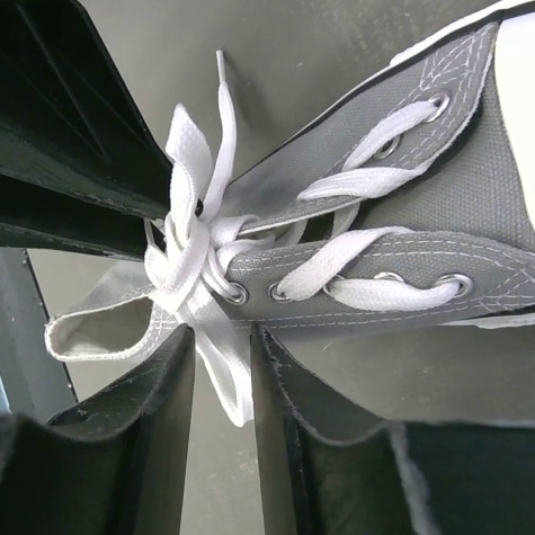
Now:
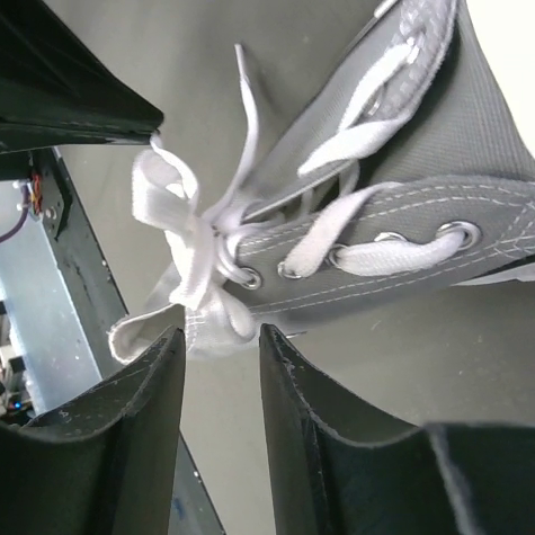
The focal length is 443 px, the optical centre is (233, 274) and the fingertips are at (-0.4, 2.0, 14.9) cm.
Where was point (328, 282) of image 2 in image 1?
[315, 308]
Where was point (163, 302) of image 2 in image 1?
[113, 299]
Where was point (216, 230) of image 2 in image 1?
[210, 240]
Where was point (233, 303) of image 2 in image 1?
[216, 314]
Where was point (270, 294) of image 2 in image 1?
[252, 311]
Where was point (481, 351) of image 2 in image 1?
[425, 381]
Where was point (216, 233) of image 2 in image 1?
[210, 243]
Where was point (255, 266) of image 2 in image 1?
[245, 282]
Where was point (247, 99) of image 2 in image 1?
[223, 107]
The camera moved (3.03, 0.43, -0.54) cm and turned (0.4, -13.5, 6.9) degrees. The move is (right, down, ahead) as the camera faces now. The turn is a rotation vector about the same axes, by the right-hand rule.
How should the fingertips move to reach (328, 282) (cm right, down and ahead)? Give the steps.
In image 1: (315, 308)
Lens distortion: small
Without the rotation = (315, 308) rotated by (-0.4, 13.5, -6.9) degrees = (434, 296)
Parallax in x = 434 - 328 = 106 px
Pixels from centre = 434 - 233 = 201 px
Depth = (focal length * move right - pixels from centre * move ahead) / parallax = (443 * 3.03 - 201 * (-0.54)) / 106 = (1342.29 - (-108.54)) / 106 = 1450.83 / 106 = 13.7 cm
Right of the camera = (x - centre x) * depth / focal length = (328 - 233) * 13.7 / 443 = 2.9 cm
Down from the camera = (y - centre y) * depth / focal length = (282 - 274) * 13.7 / 443 = 0.2 cm
Offset = (right, down, depth) - fingertips = (2.9, 0.2, 13.7) - (-0.4, 2.0, 14.9) = (3.3, -1.8, -1.2) cm
Between the fingers? no
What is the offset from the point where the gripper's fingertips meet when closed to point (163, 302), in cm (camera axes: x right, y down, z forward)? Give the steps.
In image 1: (113, 299)
Lens distortion: small
Without the rotation = (113, 299) rotated by (-0.4, 13.5, -6.9) degrees = (224, 309)
Parallax in x = 224 - 163 = 61 px
Pixels from centre = 224 - 233 = -9 px
Depth = (focal length * move right - pixels from centre * move ahead) / parallax = (443 * 3.03 - (-9) * (-0.54)) / 61 = (1342.29 - 4.86) / 61 = 1337.43 / 61 = 21.9 cm
Right of the camera = (x - centre x) * depth / focal length = (163 - 233) * 21.9 / 443 = -3.5 cm
Down from the camera = (y - centre y) * depth / focal length = (302 - 274) * 21.9 / 443 = 1.4 cm
Offset = (right, down, depth) - fingertips = (-3.5, 1.4, 21.9) - (-0.4, 2.0, 14.9) = (-3.1, -0.6, 7.0) cm
Between the fingers? no
